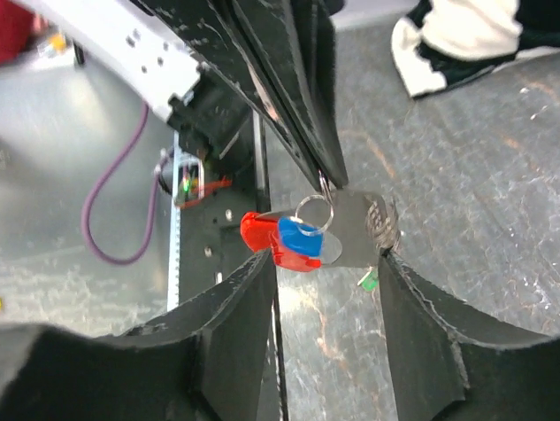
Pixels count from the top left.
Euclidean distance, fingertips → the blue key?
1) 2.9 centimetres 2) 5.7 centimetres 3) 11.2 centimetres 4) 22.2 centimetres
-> 1
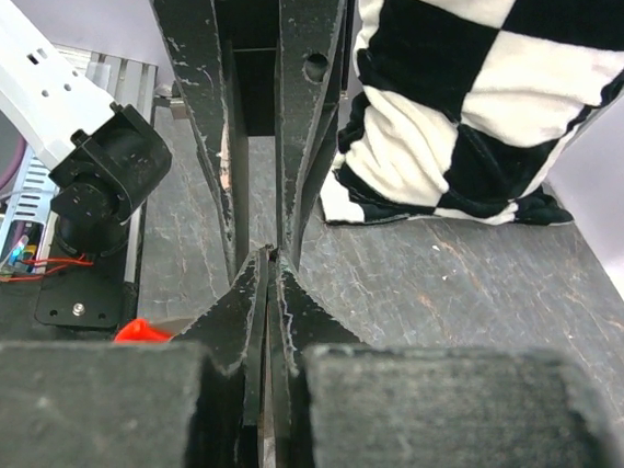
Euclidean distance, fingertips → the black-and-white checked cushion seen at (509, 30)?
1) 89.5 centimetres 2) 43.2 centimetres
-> 2
